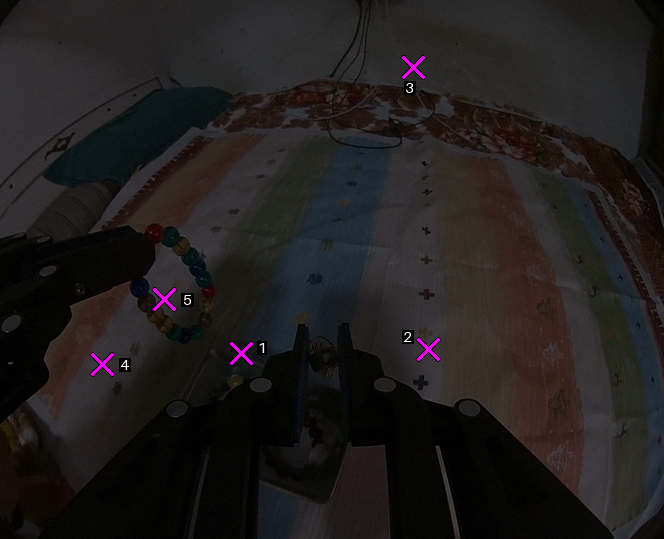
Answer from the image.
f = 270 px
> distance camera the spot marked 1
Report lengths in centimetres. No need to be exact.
28 centimetres
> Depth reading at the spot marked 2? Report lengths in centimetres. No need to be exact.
27 centimetres
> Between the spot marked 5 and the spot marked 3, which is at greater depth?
The spot marked 3
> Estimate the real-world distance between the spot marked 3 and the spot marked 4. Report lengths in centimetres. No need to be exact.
108 centimetres
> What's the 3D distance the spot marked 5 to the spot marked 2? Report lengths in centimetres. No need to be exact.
34 centimetres
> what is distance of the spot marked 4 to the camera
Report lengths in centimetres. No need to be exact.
25 centimetres
